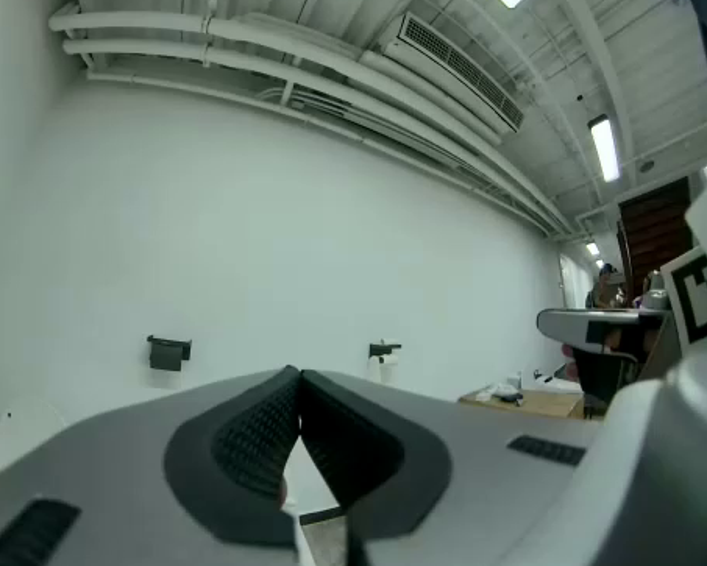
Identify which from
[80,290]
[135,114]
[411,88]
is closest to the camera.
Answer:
[80,290]

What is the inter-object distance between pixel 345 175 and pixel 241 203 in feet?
2.40

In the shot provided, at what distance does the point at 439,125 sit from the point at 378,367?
168.5cm

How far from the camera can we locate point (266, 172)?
115.8 cm

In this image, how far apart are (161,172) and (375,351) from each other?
59.84 inches

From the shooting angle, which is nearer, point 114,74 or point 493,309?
point 114,74

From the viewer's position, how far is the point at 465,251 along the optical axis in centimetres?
207.3

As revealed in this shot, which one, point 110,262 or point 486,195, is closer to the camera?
point 110,262

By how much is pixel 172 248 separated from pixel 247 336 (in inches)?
21.61

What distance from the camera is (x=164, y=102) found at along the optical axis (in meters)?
0.84

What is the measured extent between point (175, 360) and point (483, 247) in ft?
8.49

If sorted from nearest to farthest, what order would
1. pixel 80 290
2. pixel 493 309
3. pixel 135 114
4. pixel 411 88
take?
1. pixel 80 290
2. pixel 135 114
3. pixel 411 88
4. pixel 493 309

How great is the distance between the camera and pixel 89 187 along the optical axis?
0.62 m

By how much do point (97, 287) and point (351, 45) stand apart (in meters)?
1.94

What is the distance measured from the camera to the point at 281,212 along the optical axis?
1.18 meters

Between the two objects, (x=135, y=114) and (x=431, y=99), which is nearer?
(x=135, y=114)

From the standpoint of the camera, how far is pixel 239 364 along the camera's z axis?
0.97m

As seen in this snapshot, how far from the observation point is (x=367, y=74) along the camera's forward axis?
1030 millimetres

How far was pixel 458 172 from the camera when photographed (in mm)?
2167

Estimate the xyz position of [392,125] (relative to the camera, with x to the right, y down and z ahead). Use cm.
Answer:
(33.4, -113.5, 152.6)

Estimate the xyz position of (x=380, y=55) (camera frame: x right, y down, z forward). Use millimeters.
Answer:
(230, -1280, 1013)

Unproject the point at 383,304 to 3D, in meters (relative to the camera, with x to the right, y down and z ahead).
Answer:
(0.183, 0.135, 1.471)

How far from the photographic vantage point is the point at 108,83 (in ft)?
2.04
